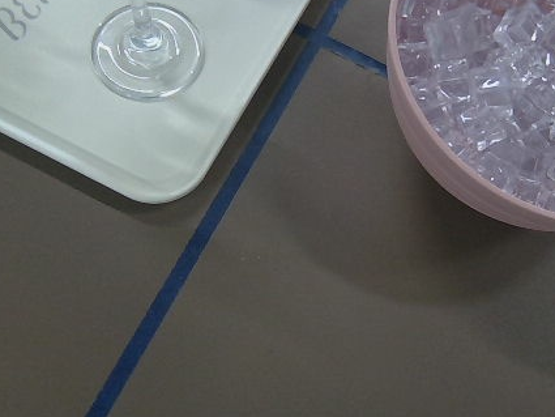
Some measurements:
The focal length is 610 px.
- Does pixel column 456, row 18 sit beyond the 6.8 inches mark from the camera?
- Yes.
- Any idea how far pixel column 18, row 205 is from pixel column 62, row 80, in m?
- 0.084 metres.
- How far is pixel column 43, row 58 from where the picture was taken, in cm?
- 39.4 centimetres.
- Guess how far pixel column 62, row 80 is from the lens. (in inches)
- 15.4 inches.
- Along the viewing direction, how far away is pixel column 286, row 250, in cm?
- 36.5 centimetres.
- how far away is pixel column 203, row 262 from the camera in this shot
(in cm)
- 36.1 centimetres.
